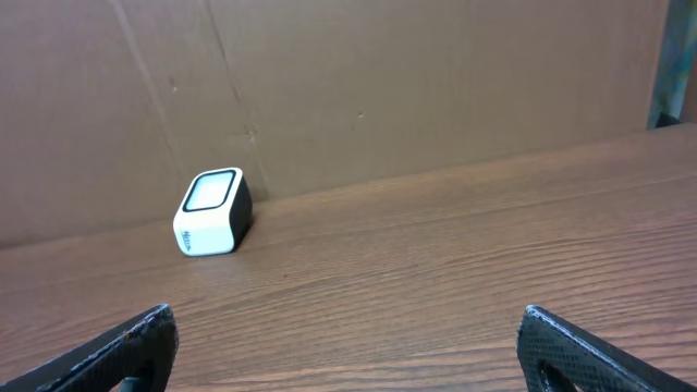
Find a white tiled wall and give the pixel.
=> not in this picture
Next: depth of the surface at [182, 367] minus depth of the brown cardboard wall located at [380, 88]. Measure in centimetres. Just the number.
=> -23.5
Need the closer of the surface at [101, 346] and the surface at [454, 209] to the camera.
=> surface at [101, 346]
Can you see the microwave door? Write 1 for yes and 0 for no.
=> 0
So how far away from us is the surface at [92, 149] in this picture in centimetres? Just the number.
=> 63.6
